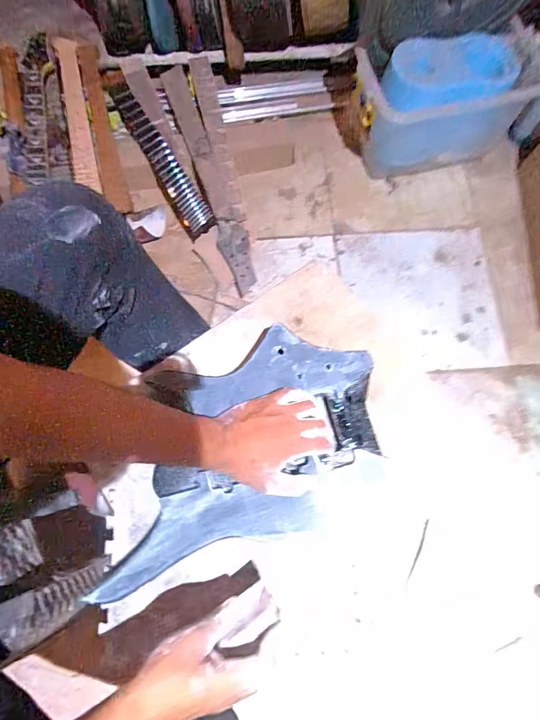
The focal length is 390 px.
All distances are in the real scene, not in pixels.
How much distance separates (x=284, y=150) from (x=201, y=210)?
0.989 feet

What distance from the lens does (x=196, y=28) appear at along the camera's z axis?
3.341ft

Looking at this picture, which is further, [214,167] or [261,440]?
[214,167]

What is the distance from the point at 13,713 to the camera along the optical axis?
1.260 ft

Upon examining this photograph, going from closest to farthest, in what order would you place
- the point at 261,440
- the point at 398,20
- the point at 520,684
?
the point at 261,440, the point at 520,684, the point at 398,20

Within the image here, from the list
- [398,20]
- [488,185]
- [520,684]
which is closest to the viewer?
[520,684]

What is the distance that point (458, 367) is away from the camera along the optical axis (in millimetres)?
967

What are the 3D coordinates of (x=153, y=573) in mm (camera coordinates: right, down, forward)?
(-131, 241, 441)

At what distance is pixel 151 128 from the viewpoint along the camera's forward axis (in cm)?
102.1

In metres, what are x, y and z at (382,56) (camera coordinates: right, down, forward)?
(0.272, -0.737, 0.954)

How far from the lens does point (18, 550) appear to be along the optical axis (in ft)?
1.597

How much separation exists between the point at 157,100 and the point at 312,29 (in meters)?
0.469

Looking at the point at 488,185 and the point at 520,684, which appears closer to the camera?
the point at 520,684

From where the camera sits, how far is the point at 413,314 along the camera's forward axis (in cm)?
99.1

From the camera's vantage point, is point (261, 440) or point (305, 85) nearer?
point (261, 440)

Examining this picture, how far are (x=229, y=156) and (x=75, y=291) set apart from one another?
82.0cm

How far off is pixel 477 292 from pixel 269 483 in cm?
83.9

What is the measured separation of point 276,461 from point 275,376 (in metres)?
0.111

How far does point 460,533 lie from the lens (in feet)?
2.975

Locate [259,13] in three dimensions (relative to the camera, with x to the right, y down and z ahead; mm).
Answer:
(-28, -915, 1038)

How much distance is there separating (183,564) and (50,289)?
352 mm

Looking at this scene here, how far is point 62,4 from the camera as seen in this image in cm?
108.8

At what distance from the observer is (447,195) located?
3.581 feet
